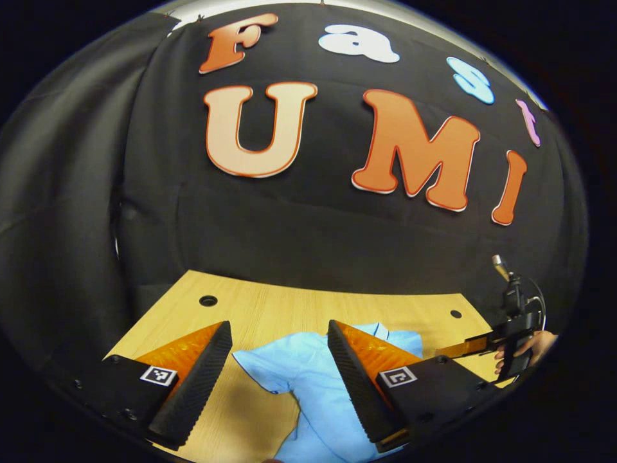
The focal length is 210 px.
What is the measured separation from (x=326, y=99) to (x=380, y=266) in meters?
0.563

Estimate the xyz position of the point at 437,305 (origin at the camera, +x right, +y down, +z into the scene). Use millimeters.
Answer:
(497, 302, 617)

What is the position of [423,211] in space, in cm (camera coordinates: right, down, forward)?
(33.4, -6.5, 52.7)

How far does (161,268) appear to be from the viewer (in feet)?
1.933

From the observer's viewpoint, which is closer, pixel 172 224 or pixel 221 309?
pixel 221 309

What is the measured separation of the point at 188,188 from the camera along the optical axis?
20.74 inches

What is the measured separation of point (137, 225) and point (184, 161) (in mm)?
296

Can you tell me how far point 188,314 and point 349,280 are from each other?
499mm

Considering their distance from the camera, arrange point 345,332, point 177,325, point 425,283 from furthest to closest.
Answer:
point 425,283 > point 177,325 > point 345,332

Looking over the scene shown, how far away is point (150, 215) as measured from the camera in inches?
20.57

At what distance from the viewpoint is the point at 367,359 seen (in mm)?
93

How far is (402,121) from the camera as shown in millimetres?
412

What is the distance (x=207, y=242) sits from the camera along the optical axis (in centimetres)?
59.5

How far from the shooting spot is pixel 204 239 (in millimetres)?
591

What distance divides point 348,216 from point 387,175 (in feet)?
0.537

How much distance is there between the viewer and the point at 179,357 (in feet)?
0.260

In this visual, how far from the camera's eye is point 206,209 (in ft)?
1.808

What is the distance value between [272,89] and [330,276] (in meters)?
0.641

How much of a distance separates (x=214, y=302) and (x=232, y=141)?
519 mm

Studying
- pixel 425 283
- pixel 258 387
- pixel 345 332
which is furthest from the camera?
pixel 425 283

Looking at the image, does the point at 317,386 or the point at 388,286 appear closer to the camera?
the point at 317,386

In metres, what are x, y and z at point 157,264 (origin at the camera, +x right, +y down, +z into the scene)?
(-0.533, 0.133, 0.578)
